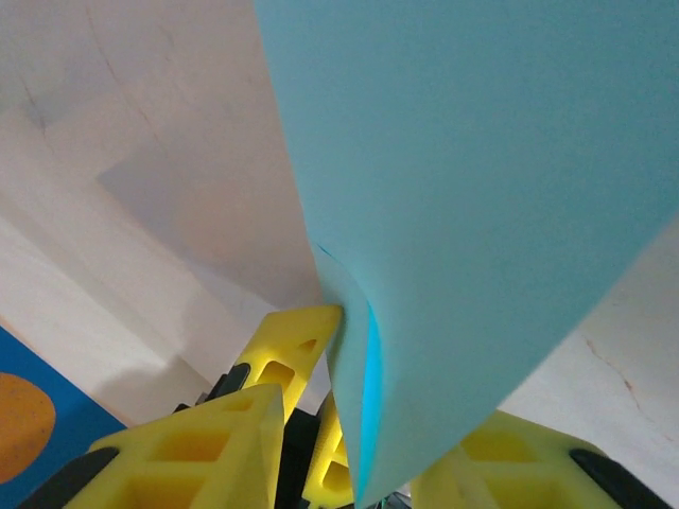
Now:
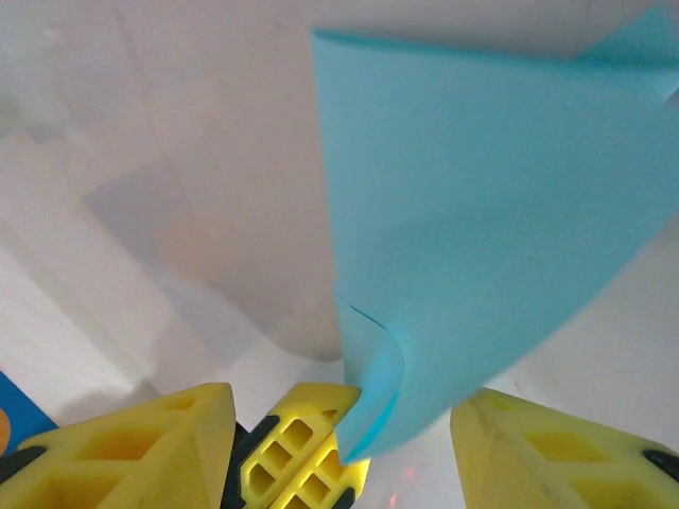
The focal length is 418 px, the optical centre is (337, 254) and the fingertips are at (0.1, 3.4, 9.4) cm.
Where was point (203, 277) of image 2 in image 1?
[217, 256]
